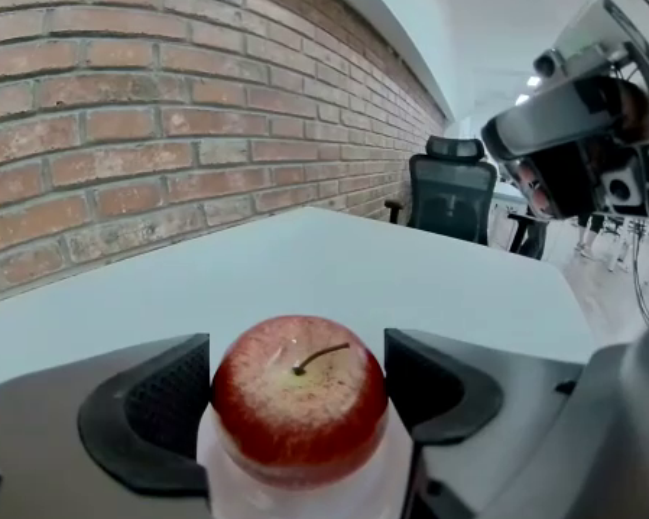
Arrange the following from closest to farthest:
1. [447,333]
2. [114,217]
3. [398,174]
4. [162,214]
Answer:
1. [447,333]
2. [114,217]
3. [162,214]
4. [398,174]

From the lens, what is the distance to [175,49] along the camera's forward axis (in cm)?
21.0

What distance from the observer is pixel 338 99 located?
579 millimetres

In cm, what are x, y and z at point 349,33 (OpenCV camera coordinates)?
(10.5, -75.5, 51.7)

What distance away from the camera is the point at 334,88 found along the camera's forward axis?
1.798ft

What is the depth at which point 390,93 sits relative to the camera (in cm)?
86.9

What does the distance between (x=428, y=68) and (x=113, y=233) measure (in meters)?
1.50

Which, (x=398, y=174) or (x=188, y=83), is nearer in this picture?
(x=188, y=83)

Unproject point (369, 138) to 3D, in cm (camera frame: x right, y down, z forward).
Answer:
(18.9, -48.5, 79.8)

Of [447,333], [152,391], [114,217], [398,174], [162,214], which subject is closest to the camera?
[152,391]

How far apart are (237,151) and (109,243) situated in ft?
0.94

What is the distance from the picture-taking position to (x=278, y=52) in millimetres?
361

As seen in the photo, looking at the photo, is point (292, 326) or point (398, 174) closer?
point (292, 326)

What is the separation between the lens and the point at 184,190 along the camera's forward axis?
31.9cm

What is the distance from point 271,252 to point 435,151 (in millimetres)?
1297

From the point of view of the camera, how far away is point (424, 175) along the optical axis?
46.53 inches

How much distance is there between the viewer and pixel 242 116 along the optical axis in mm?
358

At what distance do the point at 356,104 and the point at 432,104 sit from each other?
152.4 cm

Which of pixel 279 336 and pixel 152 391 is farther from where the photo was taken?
pixel 279 336

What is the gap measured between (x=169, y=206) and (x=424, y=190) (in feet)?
4.11

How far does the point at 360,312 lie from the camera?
8.75 inches

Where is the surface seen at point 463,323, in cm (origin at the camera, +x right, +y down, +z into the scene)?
(14.2, 6.7, 20.5)

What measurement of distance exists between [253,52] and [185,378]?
0.54 meters
